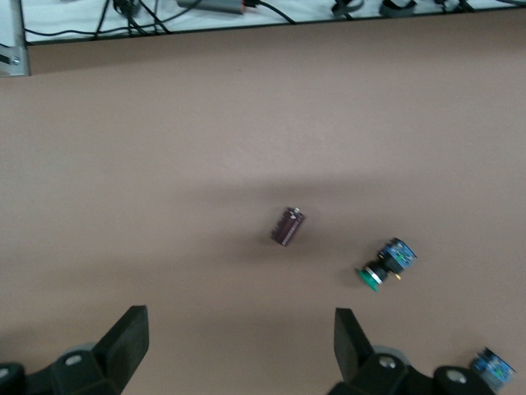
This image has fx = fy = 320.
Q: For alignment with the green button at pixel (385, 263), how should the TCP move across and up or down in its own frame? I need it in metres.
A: Move the gripper 0.184 m to the right and 0.066 m down.
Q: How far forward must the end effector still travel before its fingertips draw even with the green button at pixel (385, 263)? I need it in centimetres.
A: Close to 28.0 cm.
